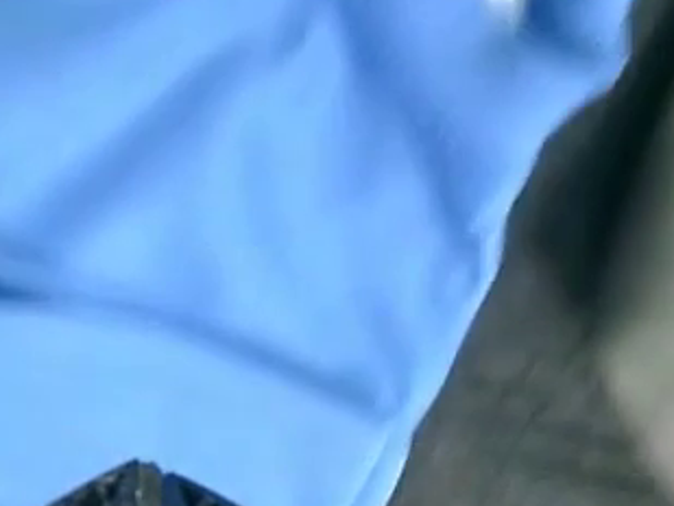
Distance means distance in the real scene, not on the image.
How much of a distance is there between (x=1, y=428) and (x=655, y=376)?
0.430 feet

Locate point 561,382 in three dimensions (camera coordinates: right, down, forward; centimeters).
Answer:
(4.7, 2.7, 21.6)

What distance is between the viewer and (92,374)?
0.20m

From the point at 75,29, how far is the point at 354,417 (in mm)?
97

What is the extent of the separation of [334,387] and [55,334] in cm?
6.0

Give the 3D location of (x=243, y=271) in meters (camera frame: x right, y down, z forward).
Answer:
(-0.019, 0.004, 0.202)

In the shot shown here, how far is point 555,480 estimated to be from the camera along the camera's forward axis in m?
0.22

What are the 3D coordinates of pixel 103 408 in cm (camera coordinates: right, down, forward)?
(-5.0, 3.3, 20.7)

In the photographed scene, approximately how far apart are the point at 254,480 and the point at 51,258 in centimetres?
6.5

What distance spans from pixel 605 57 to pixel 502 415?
7.5 centimetres

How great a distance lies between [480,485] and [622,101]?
8.5cm

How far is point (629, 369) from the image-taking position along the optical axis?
190 millimetres

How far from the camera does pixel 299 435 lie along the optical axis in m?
0.21

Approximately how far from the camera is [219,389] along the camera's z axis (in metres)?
0.21

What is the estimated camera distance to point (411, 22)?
0.19 m

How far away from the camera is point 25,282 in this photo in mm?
197

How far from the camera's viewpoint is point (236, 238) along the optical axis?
0.654 ft

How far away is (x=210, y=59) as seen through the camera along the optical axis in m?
0.19
